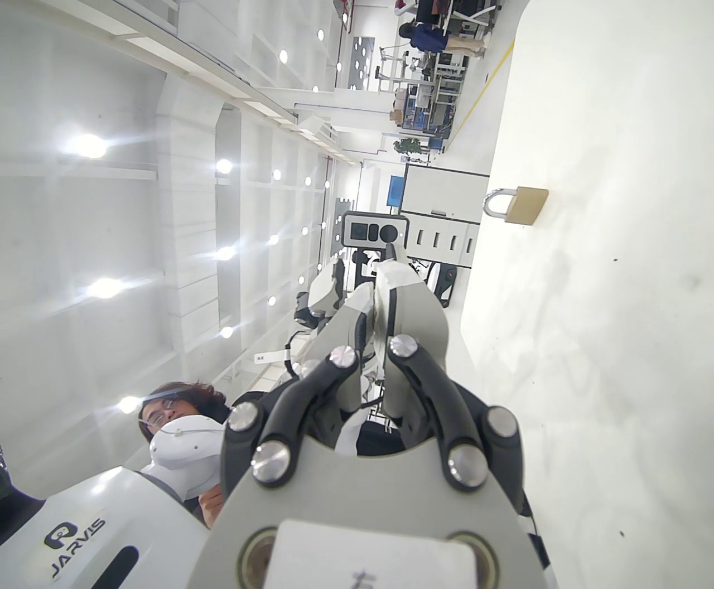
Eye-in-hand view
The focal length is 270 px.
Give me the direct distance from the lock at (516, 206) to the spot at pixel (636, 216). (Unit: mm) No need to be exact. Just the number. 148
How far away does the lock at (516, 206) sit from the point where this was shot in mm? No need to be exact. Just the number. 295
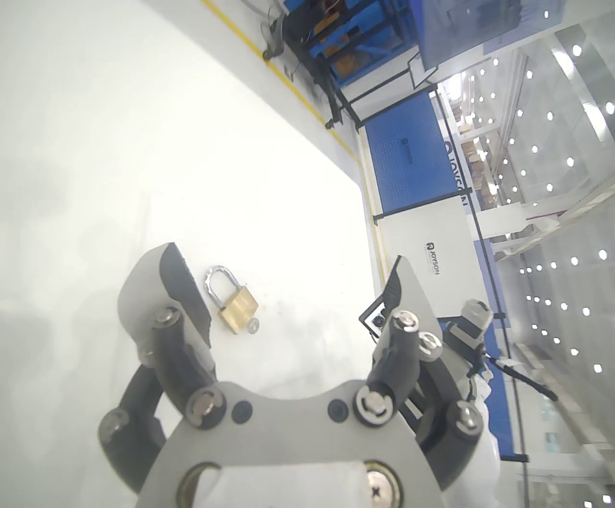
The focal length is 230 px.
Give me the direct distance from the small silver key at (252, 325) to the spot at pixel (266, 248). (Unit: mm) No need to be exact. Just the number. 106
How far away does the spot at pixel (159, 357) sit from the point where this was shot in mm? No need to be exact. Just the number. 72
